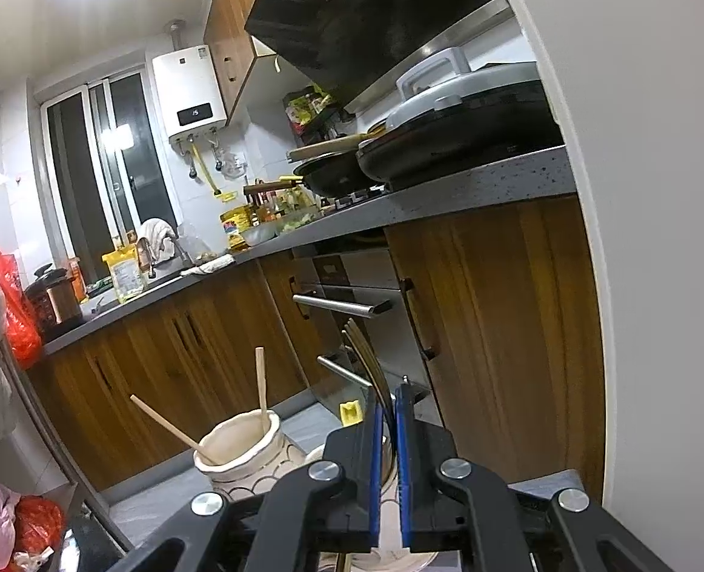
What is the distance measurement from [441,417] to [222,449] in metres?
0.518

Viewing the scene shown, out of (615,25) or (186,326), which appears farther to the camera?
(186,326)

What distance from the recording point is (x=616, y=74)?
0.135 meters

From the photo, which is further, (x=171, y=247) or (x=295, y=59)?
(x=171, y=247)

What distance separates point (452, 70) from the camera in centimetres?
42.5

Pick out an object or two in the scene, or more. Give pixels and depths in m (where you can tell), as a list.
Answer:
- gold fork [365,358]
- counter [329,225]: 0.740 m

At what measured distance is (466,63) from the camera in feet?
1.341

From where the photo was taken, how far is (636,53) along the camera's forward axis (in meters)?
0.117

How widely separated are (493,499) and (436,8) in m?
1.110

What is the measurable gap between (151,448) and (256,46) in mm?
1752

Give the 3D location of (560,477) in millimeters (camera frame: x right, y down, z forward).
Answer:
(207, 191, 296)

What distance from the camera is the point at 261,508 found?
6.7cm

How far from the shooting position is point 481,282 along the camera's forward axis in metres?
0.460

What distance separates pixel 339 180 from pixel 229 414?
3.595ft

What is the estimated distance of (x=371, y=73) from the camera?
1187mm

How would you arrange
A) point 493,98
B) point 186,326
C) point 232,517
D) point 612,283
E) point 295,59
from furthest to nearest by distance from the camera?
point 186,326
point 295,59
point 493,98
point 612,283
point 232,517

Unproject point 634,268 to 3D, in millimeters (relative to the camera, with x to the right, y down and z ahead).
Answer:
(164, -13, 172)

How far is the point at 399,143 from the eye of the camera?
0.414 metres
